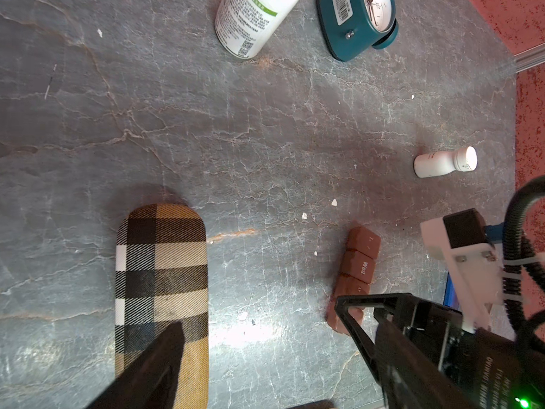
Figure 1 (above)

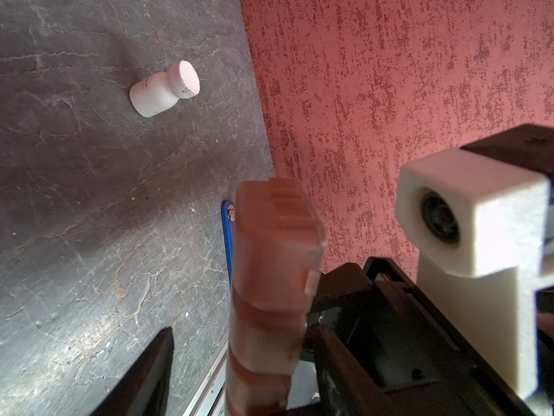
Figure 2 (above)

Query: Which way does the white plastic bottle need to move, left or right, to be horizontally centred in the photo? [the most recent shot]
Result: right
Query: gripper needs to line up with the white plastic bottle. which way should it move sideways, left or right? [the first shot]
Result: right
